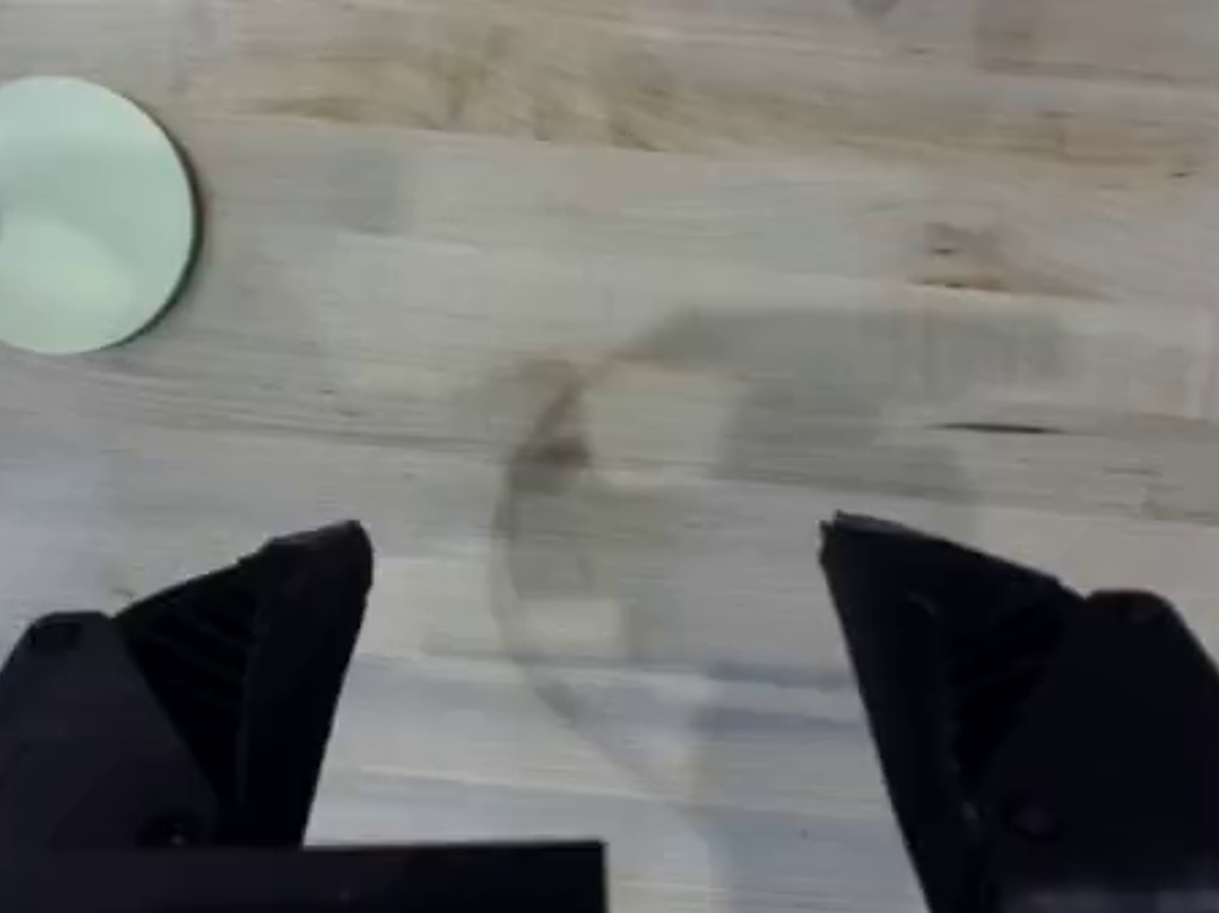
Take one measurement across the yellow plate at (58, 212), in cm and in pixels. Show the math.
True span ≈ 11.7 cm
Opposite edges: (59, 77), (59, 353)
Span in pixels = 353 - 77 = 276 px
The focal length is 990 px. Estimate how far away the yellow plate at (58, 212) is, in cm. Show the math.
Depth = focal length × true span / span in pixels = 990 × 11.7 / 276 = 42.0 cm
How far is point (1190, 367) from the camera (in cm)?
42.2
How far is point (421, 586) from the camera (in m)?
0.433
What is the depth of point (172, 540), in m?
0.433
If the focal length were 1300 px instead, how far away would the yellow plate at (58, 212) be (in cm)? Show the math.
Depth = focal length × true span / span in pixels = 1300 × 11.7 / 276 = 55.1 cm
